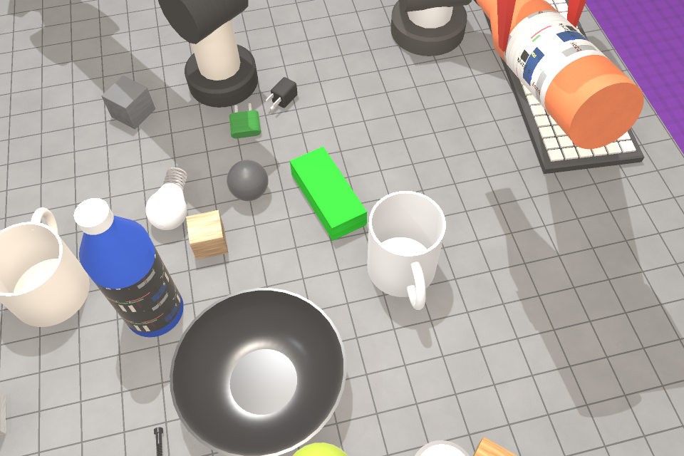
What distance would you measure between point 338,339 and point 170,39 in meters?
0.560

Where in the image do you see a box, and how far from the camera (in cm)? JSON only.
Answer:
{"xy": [328, 193], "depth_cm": 77.6}

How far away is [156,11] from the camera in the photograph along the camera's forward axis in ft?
3.268

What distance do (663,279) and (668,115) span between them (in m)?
1.249

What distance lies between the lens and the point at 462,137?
2.812ft

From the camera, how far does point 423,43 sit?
0.913 meters

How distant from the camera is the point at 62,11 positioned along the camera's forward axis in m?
1.000

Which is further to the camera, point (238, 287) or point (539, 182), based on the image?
point (539, 182)

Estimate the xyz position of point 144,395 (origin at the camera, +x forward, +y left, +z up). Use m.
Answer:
(0.682, 0.209, -0.178)

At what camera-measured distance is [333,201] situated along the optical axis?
2.526 feet

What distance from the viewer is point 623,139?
0.830 metres

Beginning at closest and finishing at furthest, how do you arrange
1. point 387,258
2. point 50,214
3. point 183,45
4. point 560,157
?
point 387,258 → point 50,214 → point 560,157 → point 183,45

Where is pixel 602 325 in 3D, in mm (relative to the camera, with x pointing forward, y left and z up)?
(716, -290, -108)

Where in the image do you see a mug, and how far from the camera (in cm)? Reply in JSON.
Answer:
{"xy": [32, 265], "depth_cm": 76.0}

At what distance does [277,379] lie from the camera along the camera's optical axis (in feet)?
2.248

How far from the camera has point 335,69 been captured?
926 millimetres

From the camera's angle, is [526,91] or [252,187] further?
[526,91]

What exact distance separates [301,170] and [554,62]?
36.9 centimetres

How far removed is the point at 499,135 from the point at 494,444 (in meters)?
0.413
